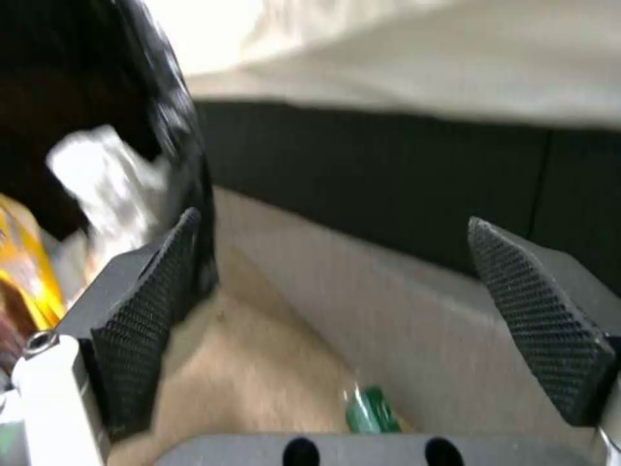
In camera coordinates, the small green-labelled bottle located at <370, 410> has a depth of 14.7 in.
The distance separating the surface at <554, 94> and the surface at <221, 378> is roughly 18.4 in.
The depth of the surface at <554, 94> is 8.5 in.
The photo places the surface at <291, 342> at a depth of 20.3 in.
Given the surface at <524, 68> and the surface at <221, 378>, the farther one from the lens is the surface at <221, 378>.
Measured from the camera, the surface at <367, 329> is 16.0 in away.
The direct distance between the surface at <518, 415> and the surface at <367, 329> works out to 6.7 in.
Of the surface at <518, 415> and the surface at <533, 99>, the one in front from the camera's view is the surface at <533, 99>.
